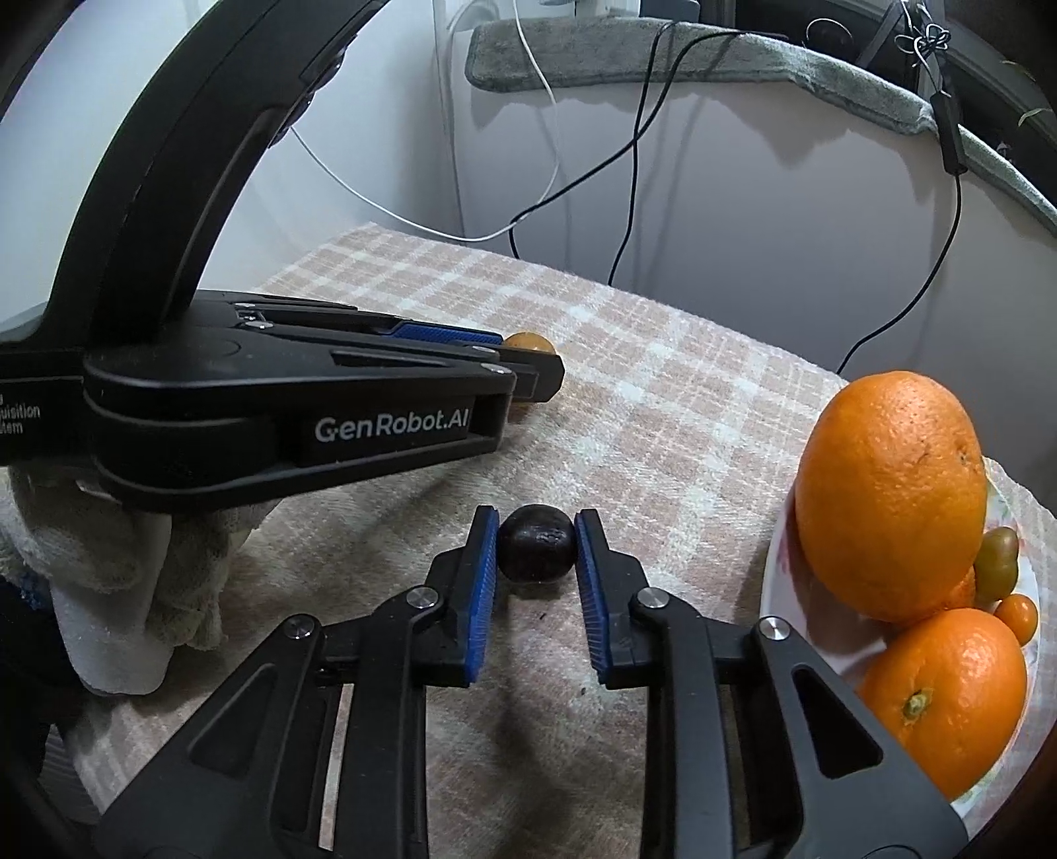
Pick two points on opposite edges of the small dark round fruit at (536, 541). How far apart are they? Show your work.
Physical size ≈ 2.4 cm
Edge pixels: (536, 504), (536, 583)
Size in the image = 583 − 504 = 79 px
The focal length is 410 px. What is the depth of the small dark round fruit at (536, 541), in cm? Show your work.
Distance from the camera = focal length × physical size ÷ size in the image = 410 × 2.4 ÷ 79 = 12.5 cm
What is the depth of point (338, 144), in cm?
28.6
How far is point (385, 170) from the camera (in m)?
0.347
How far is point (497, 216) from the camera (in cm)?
44.3
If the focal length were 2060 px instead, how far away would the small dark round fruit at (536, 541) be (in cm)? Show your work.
Distance from the camera = focal length × physical size ÷ size in the image = 2060 × 2.4 ÷ 79 = 62.6 cm
